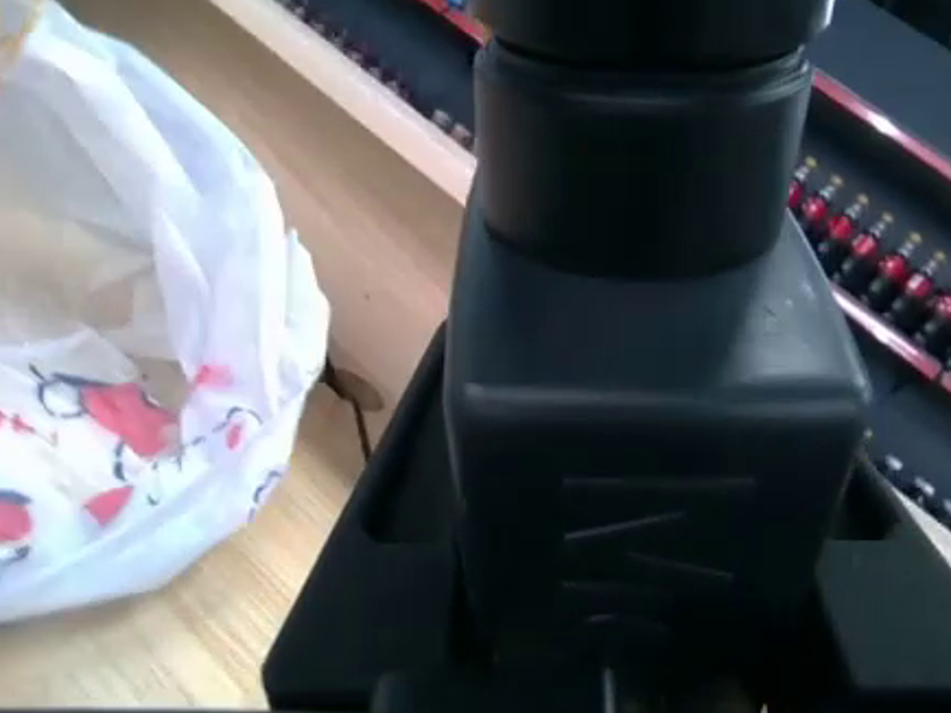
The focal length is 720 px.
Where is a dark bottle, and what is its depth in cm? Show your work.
Pixel: (895, 265)
Opposite edges: (870, 307), (917, 232)
Apparent span = √((917 − 870)² + (307 − 232)²) = 89 px
Real span ≈ 21.7 cm
Depth = focal length × real span ÷ apparent span = 720 × 21.7 ÷ 89 = 175.6 cm
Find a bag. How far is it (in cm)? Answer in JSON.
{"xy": [88, 364], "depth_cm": 32.5}
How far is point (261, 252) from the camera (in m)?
0.341
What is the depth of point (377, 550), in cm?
7.7
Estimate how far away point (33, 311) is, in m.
0.327
